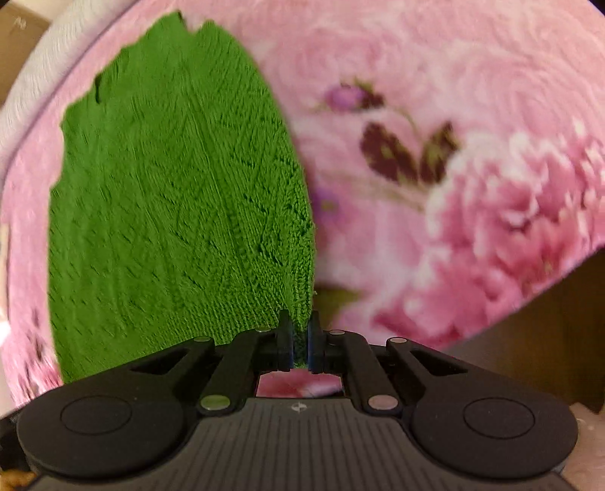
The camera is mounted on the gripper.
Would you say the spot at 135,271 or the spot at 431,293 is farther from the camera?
the spot at 135,271

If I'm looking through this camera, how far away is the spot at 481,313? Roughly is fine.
14 cm

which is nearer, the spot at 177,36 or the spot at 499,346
the spot at 499,346

